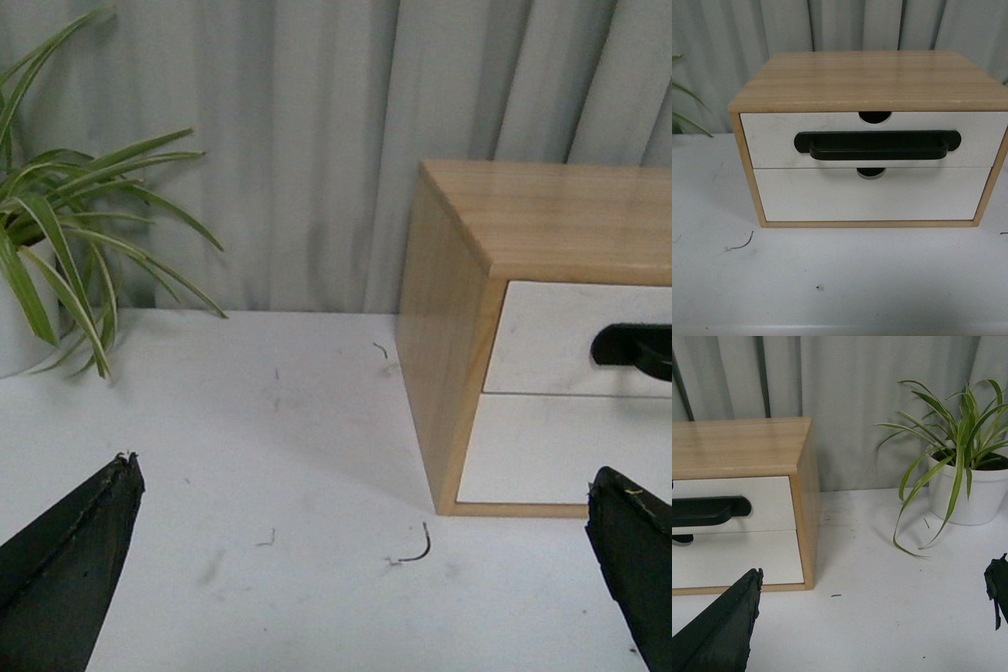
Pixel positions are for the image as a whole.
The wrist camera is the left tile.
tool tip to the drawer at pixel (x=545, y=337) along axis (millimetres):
220
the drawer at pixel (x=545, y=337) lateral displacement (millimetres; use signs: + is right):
138
